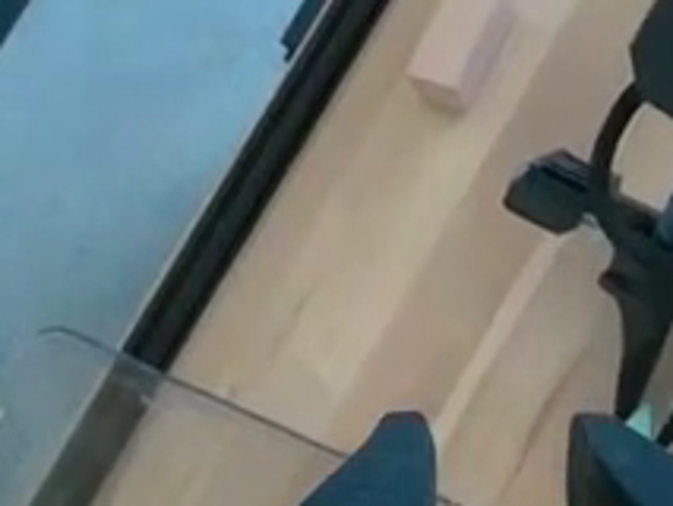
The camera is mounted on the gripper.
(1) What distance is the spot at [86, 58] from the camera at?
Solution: 161.4 cm
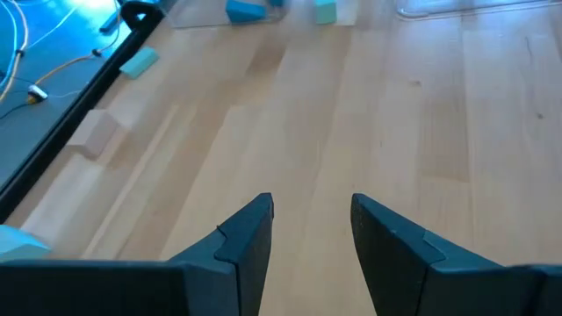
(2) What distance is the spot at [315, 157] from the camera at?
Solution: 31.6 cm
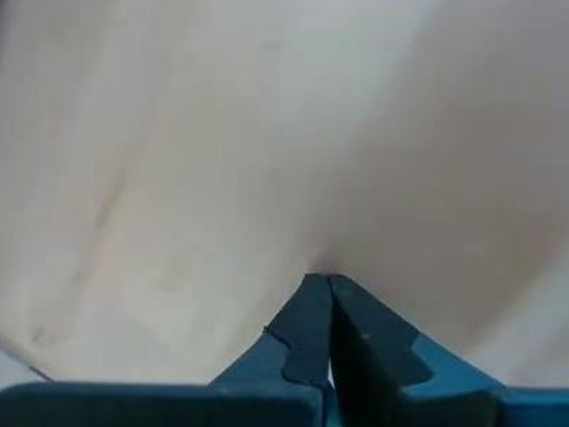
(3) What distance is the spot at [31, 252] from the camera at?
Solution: 11.7 cm
